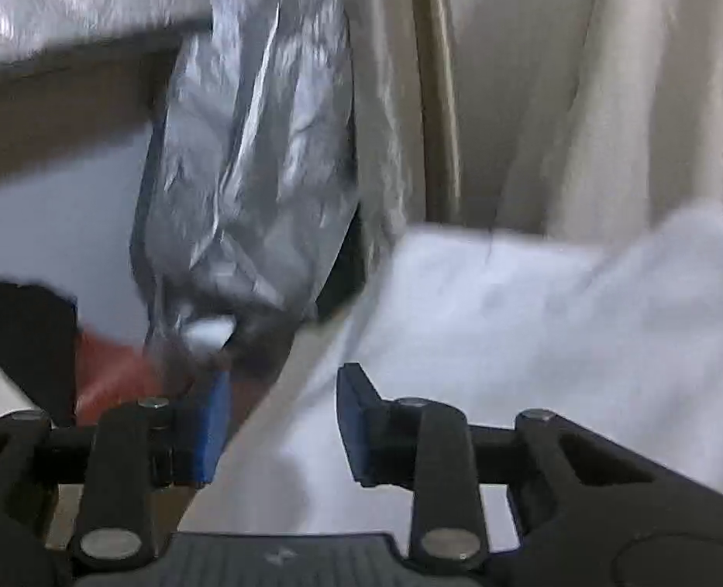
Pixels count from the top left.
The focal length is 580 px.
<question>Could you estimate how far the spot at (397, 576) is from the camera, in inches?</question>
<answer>around 2.4 in</answer>
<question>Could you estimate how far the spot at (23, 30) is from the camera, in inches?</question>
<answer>around 16.0 in</answer>
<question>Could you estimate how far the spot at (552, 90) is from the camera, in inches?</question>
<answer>around 34.5 in</answer>
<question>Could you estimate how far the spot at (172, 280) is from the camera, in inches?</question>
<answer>around 32.2 in</answer>
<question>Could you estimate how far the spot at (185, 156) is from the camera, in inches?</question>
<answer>around 30.8 in</answer>
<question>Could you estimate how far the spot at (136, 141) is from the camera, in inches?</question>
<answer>around 30.2 in</answer>
